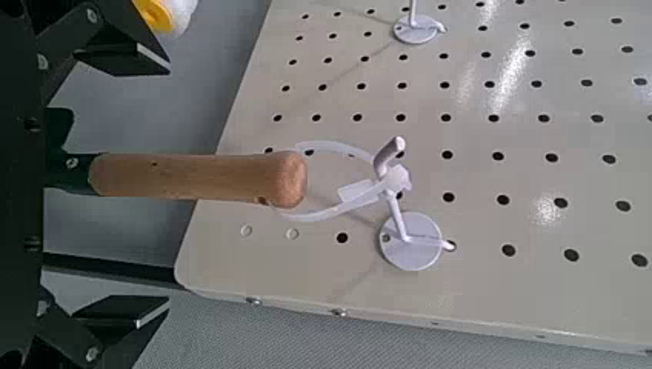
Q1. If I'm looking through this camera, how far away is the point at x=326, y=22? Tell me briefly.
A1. 0.285 meters or so.

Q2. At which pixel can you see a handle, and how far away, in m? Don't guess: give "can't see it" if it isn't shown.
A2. x=192, y=176, 0.121 meters

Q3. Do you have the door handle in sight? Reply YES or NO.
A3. NO

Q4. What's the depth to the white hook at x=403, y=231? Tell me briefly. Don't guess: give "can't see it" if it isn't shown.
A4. 0.167 meters or so.

